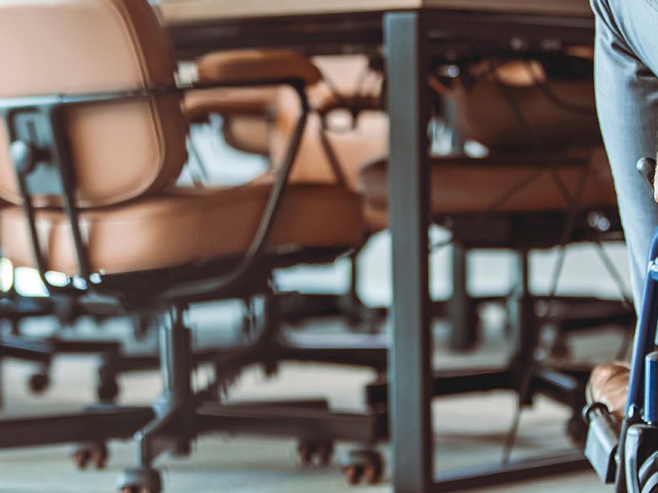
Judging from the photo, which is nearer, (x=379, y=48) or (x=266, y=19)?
(x=266, y=19)

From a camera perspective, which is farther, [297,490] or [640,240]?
[297,490]

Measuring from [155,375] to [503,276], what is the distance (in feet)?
12.9

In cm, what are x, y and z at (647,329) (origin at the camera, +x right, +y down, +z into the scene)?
(34, 9, 164)

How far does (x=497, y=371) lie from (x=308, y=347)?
0.53 meters

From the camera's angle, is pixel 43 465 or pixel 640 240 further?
pixel 43 465

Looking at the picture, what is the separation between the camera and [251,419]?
2.65 m

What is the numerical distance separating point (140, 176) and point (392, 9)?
1.60 ft

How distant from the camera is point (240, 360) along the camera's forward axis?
3272 millimetres

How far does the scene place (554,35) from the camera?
269cm

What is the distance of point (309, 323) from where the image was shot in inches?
209

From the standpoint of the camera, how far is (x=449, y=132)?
166 inches

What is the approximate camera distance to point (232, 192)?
8.08 ft

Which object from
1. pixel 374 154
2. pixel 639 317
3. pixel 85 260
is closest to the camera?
pixel 639 317

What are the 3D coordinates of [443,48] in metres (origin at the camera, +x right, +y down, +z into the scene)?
(0.22, -0.38, 2.93)

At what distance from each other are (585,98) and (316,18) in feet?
2.85

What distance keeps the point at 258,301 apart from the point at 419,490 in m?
1.65

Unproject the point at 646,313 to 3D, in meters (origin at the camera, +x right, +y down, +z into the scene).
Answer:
(0.34, 0.07, 1.64)

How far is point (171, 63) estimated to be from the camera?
7.78 feet

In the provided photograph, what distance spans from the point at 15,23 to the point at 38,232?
0.35 meters

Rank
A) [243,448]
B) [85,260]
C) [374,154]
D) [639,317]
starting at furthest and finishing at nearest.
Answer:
1. [374,154]
2. [243,448]
3. [85,260]
4. [639,317]

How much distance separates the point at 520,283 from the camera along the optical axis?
337 centimetres

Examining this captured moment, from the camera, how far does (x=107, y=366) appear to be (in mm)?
3358
